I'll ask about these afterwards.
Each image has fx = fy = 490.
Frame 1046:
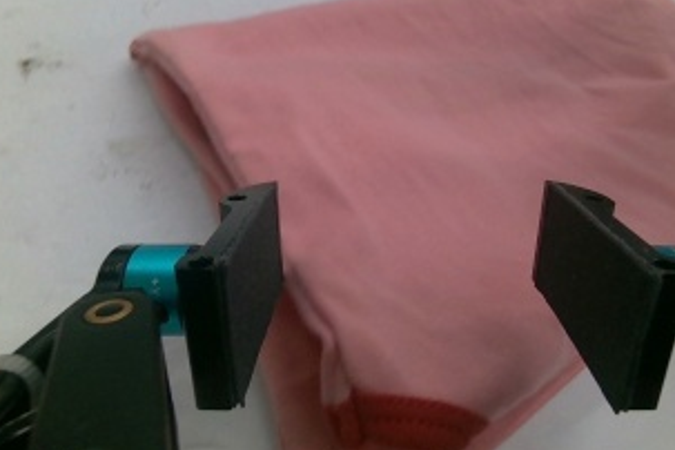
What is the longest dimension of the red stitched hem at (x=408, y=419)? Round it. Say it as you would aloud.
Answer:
Three centimetres
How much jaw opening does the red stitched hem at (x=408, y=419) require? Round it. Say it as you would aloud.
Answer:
One centimetre
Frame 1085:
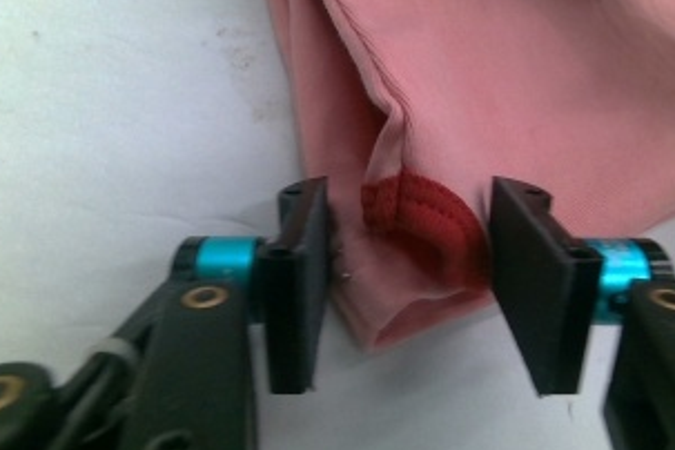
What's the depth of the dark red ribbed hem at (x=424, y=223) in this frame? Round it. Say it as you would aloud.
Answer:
Ten centimetres
